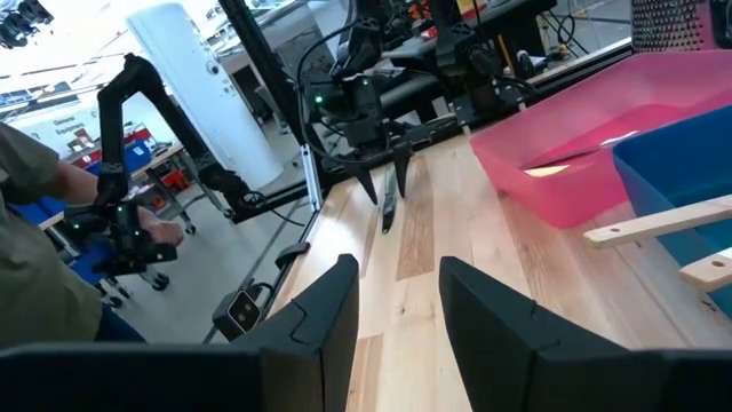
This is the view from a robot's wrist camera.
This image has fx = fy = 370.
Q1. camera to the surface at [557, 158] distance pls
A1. 0.481 m

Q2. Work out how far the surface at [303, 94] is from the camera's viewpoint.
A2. 0.599 m

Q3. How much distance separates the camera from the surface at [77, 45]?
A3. 4.234 m

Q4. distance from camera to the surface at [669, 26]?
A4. 0.509 m

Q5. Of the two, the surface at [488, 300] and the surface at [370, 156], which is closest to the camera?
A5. The surface at [488, 300]

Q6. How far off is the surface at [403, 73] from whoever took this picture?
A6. 1.153 m

